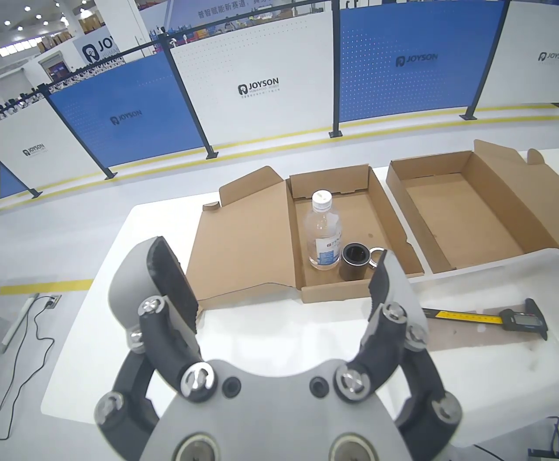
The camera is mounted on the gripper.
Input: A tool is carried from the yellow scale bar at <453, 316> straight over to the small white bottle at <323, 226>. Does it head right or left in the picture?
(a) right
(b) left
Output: (b) left
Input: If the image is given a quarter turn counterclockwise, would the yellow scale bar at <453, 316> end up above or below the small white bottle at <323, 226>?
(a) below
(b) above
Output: (b) above
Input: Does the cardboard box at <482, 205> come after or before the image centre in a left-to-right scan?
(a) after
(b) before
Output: (a) after
